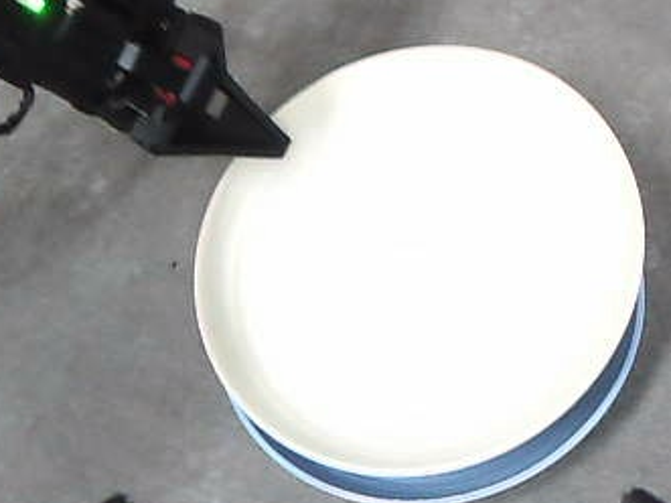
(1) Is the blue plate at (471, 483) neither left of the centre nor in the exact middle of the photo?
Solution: yes
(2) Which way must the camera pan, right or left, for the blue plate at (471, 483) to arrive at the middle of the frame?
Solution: right
